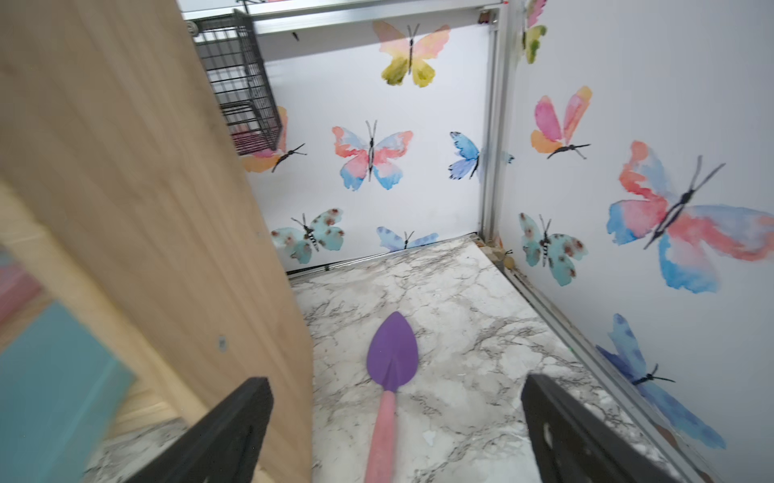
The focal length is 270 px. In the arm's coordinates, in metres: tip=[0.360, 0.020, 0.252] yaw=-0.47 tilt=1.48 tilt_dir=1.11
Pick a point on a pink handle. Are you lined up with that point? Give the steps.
Pink handle: pixel (383, 441)
Spot straight below the gripper: below the picture
Gap right in the picture ~ -0.031 m
Gap up in the picture ~ 0.081 m
Picture right, in the arm's axes = (cos(yaw), sin(yaw)) = (cos(-0.47), sin(-0.47)) = (0.892, -0.453)
Picture up, in the arm's axes = (-sin(yaw), cos(yaw)) = (0.453, 0.892)
Move = gap right * picture right + gap up * picture up = -0.031 * (0.892, -0.453) + 0.081 * (0.453, 0.892) = (0.009, 0.086) m
Target = tip + move = (0.360, 0.020) + (0.009, 0.086) = (0.369, 0.106) m
Distance to move = sqrt(0.009**2 + 0.086**2) = 0.086 m
Lined up (within 0.02 m)? 0.086 >= 0.02, so no
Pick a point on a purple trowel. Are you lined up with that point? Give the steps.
Purple trowel: pixel (393, 353)
Spot straight below the gripper: below the picture
Gap right in the picture ~ -0.020 m
Gap up in the picture ~ 0.192 m
Picture right, in the arm's axes = (cos(yaw), sin(yaw)) = (cos(-0.47), sin(-0.47)) = (0.892, -0.453)
Picture up, in the arm's axes = (-sin(yaw), cos(yaw)) = (0.453, 0.892)
Move = gap right * picture right + gap up * picture up = -0.020 * (0.892, -0.453) + 0.192 * (0.453, 0.892) = (0.069, 0.180) m
Target = tip + move = (0.360, 0.020) + (0.069, 0.180) = (0.429, 0.200) m
Distance to move = sqrt(0.069**2 + 0.180**2) = 0.193 m
Lined up (within 0.02 m)? 0.193 >= 0.02, so no
